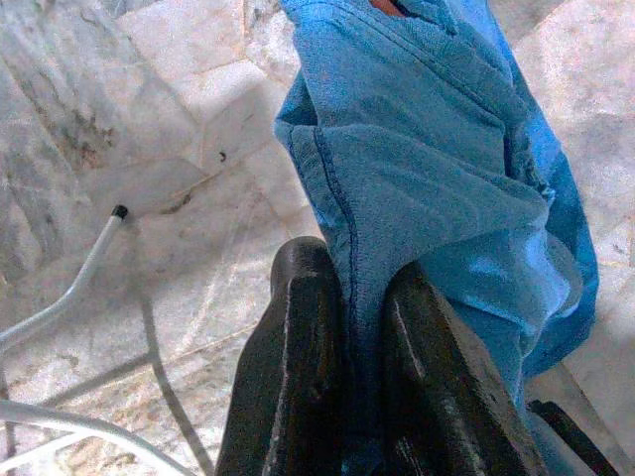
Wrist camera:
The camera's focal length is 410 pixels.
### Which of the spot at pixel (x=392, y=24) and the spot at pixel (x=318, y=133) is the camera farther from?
spot at pixel (x=392, y=24)

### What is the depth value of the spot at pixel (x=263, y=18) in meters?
0.837

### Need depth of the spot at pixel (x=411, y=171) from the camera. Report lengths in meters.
0.092

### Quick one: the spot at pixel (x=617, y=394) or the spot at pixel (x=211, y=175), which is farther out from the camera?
spot at pixel (x=211, y=175)

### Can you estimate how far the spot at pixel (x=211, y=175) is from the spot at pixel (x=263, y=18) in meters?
0.352

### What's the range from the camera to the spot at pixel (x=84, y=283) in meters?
0.762

